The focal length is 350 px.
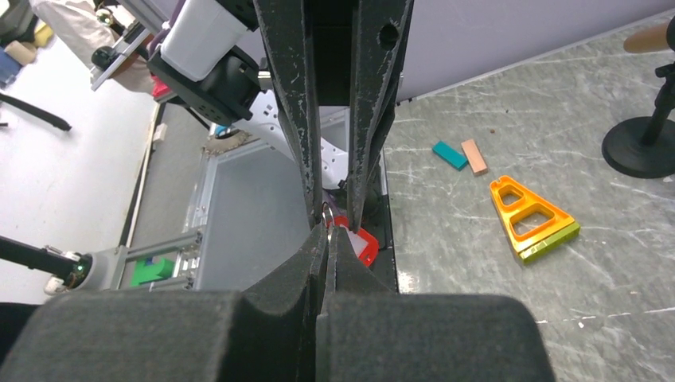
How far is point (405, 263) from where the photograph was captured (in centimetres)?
63.1

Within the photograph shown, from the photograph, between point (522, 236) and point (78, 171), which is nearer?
point (522, 236)

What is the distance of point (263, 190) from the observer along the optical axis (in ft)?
2.881

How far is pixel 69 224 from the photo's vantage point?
2134mm

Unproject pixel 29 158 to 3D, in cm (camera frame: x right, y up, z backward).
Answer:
(-187.5, 18.3, -203.5)

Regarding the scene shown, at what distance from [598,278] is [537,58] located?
46.6 cm

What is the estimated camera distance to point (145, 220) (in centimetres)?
238.1

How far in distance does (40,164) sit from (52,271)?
1710 millimetres

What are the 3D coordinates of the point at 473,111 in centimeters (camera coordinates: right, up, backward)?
(27.1, 16.3, -72.2)

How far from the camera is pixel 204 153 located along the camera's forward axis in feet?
3.524

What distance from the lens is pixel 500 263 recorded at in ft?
1.842

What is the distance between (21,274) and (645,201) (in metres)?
2.542

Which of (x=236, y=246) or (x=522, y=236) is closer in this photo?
(x=522, y=236)

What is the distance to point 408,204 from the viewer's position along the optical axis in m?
0.686

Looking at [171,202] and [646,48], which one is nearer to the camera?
[646,48]

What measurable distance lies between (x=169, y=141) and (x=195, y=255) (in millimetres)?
2194

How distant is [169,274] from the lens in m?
0.884

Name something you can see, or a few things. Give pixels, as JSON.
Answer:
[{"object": "thin metal keyring", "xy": [328, 210]}, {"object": "red key", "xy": [361, 244]}]
